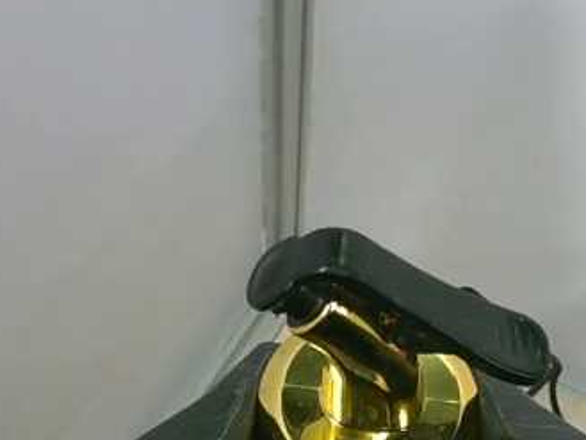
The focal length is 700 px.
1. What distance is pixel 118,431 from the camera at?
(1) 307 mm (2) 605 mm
(2)
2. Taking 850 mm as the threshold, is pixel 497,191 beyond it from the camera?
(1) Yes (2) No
(2)
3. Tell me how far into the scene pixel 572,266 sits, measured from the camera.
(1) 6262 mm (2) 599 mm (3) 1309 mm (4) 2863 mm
(2)
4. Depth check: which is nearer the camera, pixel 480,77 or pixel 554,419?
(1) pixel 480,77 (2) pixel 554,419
(2)
